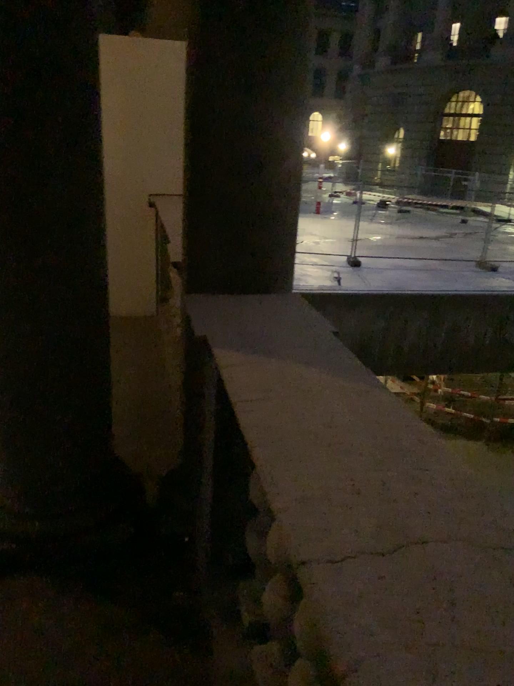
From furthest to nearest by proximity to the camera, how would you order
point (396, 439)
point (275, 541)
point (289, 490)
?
point (275, 541)
point (396, 439)
point (289, 490)

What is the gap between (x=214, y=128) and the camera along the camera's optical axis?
177 centimetres

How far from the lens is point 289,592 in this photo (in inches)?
46.3

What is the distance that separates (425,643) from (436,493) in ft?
0.92

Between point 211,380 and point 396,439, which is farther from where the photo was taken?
point 211,380

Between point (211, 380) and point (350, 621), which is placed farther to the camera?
point (211, 380)

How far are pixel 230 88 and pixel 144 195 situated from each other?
2843mm

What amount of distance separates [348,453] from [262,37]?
1319 mm

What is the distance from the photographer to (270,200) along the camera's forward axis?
1.86m

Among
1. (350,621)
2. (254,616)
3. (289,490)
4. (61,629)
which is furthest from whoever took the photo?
(61,629)

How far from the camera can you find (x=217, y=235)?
1.88 meters

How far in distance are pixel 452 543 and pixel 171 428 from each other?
2.38 m

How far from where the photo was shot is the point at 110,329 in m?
4.34

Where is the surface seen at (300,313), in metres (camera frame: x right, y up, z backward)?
(0.13, 0.07, -1.69)

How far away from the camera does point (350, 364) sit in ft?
4.34

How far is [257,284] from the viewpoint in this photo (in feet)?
6.35

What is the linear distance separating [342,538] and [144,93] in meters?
4.17

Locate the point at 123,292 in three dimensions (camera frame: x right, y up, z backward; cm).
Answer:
(-108, 35, -462)

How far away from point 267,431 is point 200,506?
1192 mm

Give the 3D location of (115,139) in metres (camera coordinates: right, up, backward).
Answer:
(-1.07, 1.49, -4.31)

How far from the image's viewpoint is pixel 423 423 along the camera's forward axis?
1105 mm

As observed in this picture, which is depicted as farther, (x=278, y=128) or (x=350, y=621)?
(x=278, y=128)

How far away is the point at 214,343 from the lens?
139 cm
